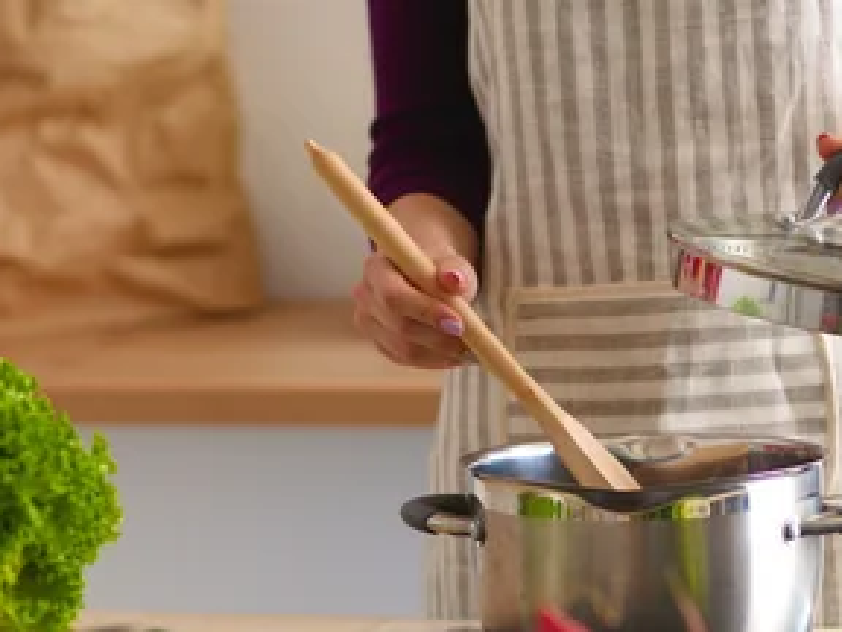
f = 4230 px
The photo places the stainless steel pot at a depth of 2.40 m.
